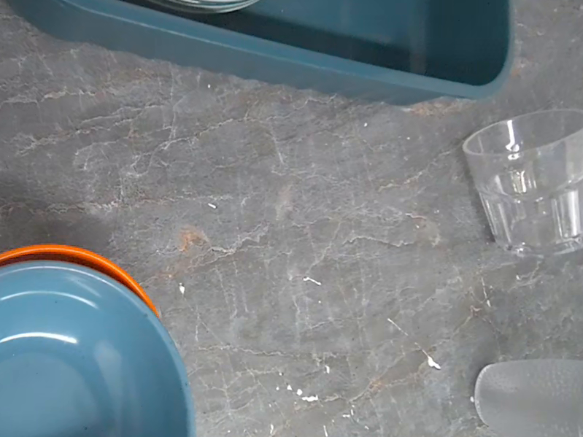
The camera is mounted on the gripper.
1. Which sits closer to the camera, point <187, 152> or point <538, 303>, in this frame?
Point <187, 152>.
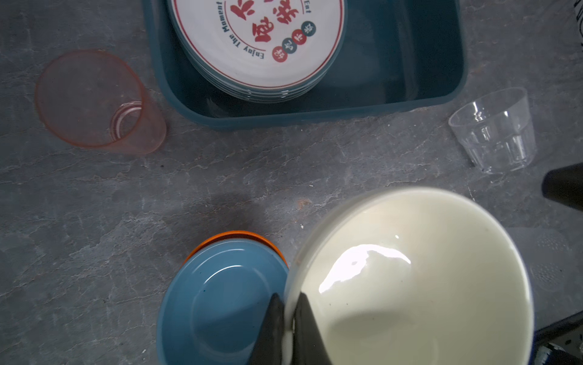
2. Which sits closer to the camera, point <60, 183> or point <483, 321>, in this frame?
Point <483, 321>.
